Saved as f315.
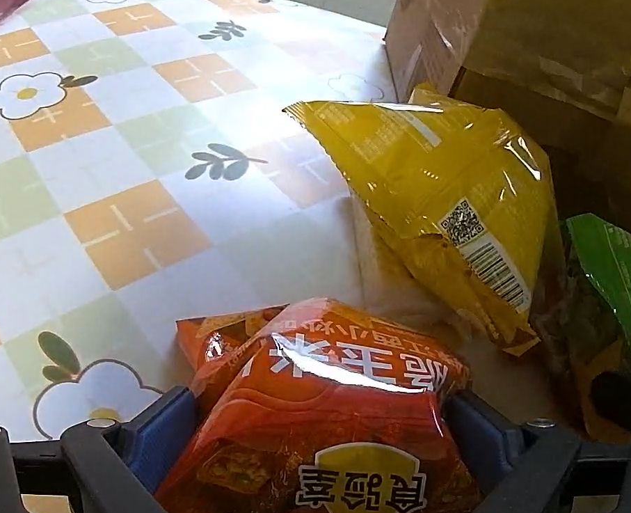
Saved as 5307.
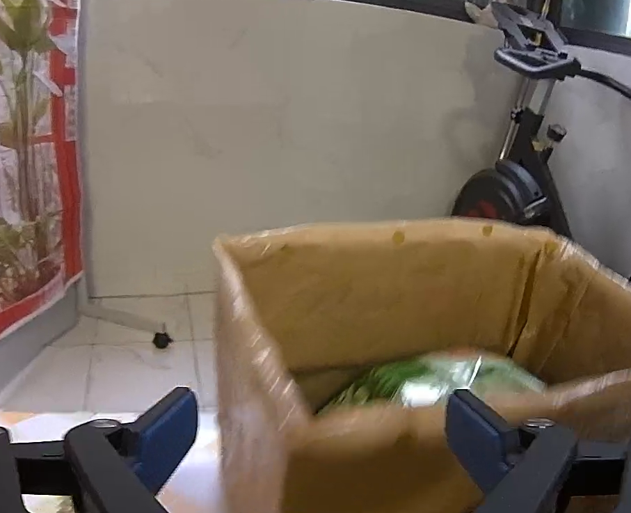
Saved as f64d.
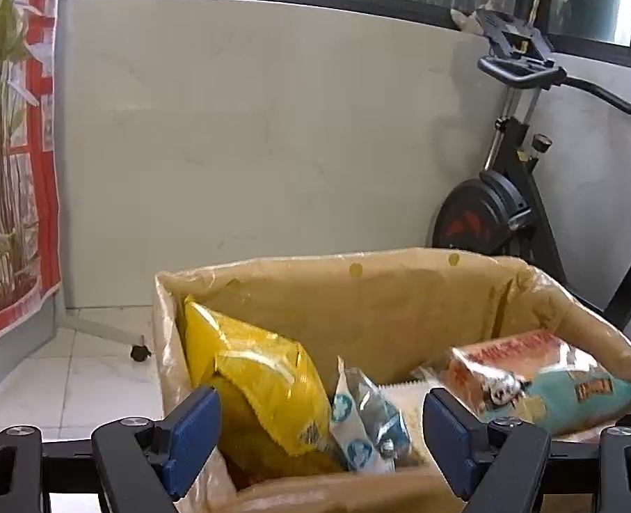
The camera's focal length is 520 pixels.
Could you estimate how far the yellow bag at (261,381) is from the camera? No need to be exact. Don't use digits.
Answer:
two hundred forty millimetres
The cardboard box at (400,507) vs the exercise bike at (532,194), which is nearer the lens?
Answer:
the cardboard box
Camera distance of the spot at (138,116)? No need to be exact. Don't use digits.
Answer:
one thousand four hundred twenty millimetres
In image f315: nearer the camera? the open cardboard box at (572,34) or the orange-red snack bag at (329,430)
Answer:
the orange-red snack bag
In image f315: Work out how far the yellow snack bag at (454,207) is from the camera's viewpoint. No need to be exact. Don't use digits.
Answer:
one hundred eighty millimetres
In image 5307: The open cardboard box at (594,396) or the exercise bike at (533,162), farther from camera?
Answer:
the exercise bike
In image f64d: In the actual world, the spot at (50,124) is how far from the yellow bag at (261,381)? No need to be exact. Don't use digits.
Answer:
one thousand two hundred five millimetres
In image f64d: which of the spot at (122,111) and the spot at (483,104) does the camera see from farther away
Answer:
the spot at (483,104)
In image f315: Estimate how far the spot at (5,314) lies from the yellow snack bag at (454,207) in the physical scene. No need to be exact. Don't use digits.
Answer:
one hundred seventy-seven millimetres
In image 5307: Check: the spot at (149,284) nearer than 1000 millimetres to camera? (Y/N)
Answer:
N
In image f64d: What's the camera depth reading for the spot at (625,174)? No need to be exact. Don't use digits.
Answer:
one thousand two hundred forty-five millimetres
